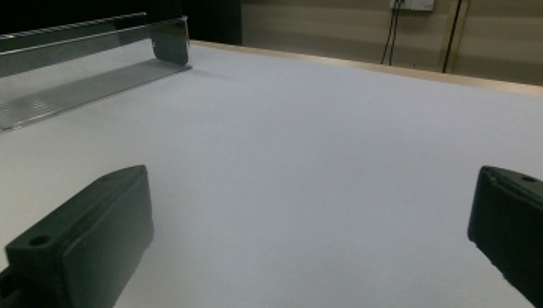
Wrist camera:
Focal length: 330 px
the surface at (504, 56) distance from lens: 127.8 cm.
camera depth of the surface at (87, 223): 6.4 cm.
additional distance the surface at (128, 74) beyond the surface at (312, 181): 17.6 cm.
range to the surface at (263, 190): 23.8 cm.
true distance the surface at (312, 181) to the surface at (336, 184): 1.8 cm.
the surface at (336, 184) depth value: 24.0 cm.
